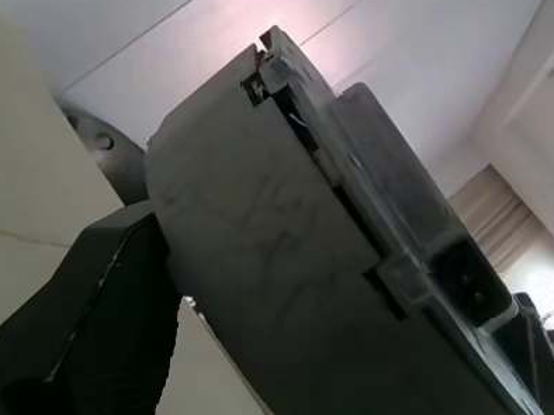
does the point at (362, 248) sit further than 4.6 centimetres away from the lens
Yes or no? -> Yes.
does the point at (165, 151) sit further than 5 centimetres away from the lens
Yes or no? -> Yes.
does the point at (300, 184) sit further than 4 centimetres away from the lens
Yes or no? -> Yes.
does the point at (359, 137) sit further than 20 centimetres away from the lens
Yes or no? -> No.
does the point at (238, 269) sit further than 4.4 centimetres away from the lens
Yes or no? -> Yes.
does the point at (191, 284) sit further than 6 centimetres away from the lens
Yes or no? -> Yes.
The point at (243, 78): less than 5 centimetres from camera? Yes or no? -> No.
